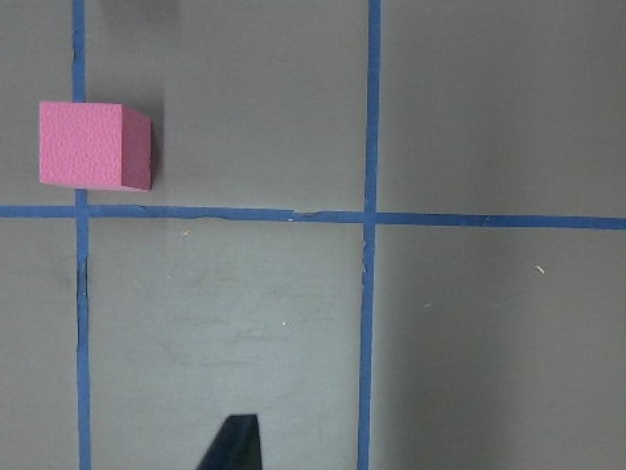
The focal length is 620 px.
The lateral offset of the pink block located at (94, 144) from the gripper fingertips is 0.242 meters to the left.
To aim directly at the pink block located at (94, 144), the end effector must shift, in its own camera frame, up.
Only counting the approach direction, the pink block located at (94, 144) is forward of the fingertip plane by 0.307 meters.
